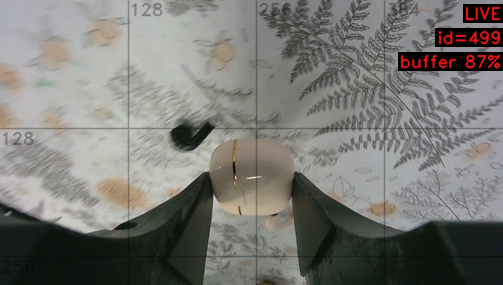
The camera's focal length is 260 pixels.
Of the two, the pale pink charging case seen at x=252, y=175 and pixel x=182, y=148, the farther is pixel x=182, y=148.
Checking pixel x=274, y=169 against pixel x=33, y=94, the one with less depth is pixel x=274, y=169.
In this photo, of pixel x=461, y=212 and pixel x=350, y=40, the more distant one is pixel x=461, y=212.
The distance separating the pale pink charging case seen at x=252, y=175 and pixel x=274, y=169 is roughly 1.1 centimeters.
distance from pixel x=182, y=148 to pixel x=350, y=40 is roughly 11.7 centimeters
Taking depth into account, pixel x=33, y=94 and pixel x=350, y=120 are 20.1 centimeters apart.
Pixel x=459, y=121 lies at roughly 15.6 centimeters from the camera.
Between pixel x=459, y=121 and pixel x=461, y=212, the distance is 10.4 centimeters.
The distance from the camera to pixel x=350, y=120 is 16.1 centimeters.
